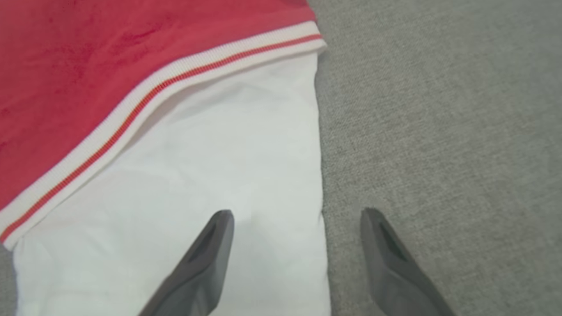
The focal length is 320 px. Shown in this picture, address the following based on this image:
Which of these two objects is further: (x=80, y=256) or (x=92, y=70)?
(x=92, y=70)

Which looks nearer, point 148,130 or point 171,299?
point 171,299

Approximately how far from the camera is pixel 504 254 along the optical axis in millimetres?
91

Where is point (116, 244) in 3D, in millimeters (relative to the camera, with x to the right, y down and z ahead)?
(-60, 32, 113)

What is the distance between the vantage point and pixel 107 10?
0.447 ft

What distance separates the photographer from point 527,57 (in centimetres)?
11.3

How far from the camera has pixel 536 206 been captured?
0.312ft

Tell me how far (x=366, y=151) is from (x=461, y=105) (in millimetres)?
38

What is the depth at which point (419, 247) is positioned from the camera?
0.314 ft

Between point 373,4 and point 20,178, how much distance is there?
0.164m

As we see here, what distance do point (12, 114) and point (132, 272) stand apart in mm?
83

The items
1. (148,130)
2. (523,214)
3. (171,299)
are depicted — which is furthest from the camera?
(148,130)

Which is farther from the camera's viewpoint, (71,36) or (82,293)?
(71,36)

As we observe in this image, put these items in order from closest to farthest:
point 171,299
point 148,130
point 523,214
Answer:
1. point 171,299
2. point 523,214
3. point 148,130

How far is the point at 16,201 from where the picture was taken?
125mm

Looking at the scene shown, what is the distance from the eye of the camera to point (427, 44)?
0.125 m

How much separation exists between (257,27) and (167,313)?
111 millimetres

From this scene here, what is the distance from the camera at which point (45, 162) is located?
0.128 metres

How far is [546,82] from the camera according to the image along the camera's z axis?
0.357ft

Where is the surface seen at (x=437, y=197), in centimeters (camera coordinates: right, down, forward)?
(5.2, 1.3, 10.2)

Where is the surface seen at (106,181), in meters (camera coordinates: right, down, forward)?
(-0.067, 0.009, 0.122)

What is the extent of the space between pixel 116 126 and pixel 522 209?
0.149m

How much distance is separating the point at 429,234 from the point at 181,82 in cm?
10.6
